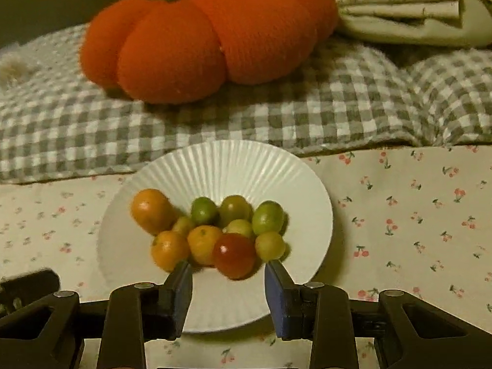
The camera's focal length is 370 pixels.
To grasp the red tomato @ x=234, y=256, the gripper must open about 3.8 centimetres.
Looking through the camera, the white ribbed plate @ x=277, y=171 is about 35.9 centimetres away.
